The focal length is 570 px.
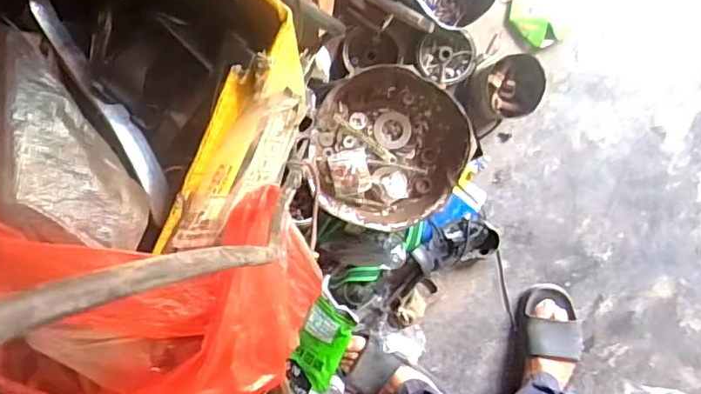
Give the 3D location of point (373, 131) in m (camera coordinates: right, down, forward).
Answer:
(0.038, -0.111, 0.967)

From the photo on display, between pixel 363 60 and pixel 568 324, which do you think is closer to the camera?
pixel 363 60

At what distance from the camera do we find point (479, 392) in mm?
1132

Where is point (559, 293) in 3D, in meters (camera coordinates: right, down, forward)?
(0.396, 0.183, 1.093)

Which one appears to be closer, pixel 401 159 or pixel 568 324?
pixel 401 159

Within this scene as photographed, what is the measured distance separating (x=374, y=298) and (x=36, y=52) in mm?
866

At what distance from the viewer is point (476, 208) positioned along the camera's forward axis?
1065 millimetres

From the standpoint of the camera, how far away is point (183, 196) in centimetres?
29.6

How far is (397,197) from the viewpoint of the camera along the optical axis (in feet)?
3.216

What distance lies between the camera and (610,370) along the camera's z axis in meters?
1.133

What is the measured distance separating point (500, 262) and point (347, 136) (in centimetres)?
38.5

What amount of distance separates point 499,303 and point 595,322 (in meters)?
0.199

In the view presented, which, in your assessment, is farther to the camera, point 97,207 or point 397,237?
point 397,237

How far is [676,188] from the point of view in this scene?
1067 mm

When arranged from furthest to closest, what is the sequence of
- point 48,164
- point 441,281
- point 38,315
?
point 441,281 → point 48,164 → point 38,315

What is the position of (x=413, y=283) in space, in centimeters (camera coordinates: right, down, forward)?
(11.6, 16.1, 105.8)

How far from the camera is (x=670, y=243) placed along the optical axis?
1.097 meters

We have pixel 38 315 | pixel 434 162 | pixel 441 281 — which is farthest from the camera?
pixel 441 281

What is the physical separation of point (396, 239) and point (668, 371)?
61.6 centimetres

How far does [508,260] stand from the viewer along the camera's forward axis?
1084 millimetres

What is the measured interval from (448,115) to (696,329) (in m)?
0.676

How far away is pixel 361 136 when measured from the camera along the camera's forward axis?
0.970 m

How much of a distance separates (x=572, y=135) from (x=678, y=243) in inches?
11.56
